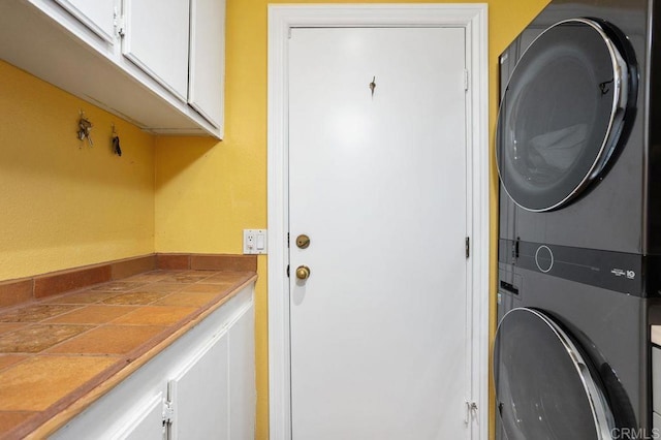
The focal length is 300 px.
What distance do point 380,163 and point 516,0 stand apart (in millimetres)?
977

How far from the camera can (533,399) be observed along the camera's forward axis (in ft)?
3.25

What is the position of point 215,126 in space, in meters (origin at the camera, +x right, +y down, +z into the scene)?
(-0.50, -0.41, 1.33)

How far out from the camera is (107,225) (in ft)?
3.80

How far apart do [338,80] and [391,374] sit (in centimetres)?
135

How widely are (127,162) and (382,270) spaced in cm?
118

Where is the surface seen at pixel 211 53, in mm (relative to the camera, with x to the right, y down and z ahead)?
(-485, -678, 1232)

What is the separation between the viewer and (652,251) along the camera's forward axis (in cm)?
69

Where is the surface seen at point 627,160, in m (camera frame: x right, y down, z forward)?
(0.71, -0.14, 0.72)

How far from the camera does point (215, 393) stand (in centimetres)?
92

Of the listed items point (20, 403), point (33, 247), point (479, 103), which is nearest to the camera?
point (20, 403)

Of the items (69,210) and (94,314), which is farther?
(69,210)

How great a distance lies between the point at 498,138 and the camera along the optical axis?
49.8 inches

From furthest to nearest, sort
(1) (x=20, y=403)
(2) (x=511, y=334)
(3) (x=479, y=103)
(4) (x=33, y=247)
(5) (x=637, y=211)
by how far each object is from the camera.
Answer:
(3) (x=479, y=103) → (2) (x=511, y=334) → (4) (x=33, y=247) → (5) (x=637, y=211) → (1) (x=20, y=403)

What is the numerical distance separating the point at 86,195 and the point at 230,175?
54 centimetres

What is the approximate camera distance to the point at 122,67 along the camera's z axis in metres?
0.76

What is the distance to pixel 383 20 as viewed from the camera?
1.36 metres

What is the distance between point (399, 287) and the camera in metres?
1.37

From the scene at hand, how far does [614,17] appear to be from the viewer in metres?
0.76

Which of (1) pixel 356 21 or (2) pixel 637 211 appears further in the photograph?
(1) pixel 356 21

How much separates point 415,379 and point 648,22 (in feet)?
4.55

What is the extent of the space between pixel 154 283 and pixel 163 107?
639mm

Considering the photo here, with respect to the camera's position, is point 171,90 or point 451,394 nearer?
point 171,90
